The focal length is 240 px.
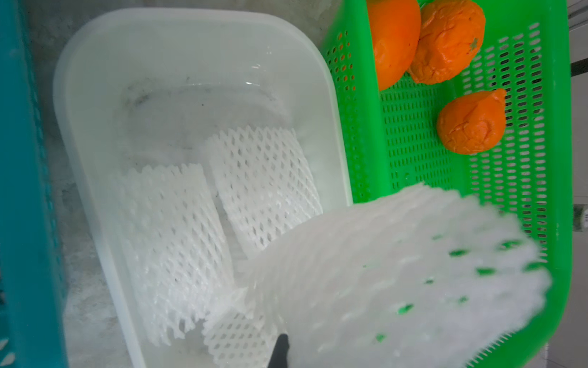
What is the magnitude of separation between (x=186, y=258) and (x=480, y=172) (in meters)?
0.368

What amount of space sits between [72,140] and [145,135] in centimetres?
6.3

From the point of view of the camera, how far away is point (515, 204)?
0.297 meters

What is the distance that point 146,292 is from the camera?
0.451 feet

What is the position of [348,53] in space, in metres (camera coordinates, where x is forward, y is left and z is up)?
(0.172, -0.037, 0.083)

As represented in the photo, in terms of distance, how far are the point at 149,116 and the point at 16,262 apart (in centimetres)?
12.3

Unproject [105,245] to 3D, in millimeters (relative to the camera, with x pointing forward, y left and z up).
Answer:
(119, 97, -30)

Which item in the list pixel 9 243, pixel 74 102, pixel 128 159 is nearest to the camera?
pixel 9 243

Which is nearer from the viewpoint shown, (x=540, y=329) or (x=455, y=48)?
(x=455, y=48)

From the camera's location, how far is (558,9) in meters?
0.261

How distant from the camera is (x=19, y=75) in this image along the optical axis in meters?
0.084

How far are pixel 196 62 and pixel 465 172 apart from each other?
35.2 cm

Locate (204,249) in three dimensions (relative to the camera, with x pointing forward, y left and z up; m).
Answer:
(0.160, 0.062, -0.043)

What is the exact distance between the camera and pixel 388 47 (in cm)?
19.8

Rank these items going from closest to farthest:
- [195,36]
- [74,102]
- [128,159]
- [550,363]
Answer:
[74,102], [195,36], [128,159], [550,363]

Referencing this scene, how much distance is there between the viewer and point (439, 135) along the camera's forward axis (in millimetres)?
298

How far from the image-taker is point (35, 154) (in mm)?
84

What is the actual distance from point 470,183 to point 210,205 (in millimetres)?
348

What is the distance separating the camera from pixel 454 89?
0.327 metres

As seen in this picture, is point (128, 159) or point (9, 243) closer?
point (9, 243)

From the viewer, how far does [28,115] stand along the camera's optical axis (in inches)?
3.33

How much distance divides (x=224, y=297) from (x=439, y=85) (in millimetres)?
336
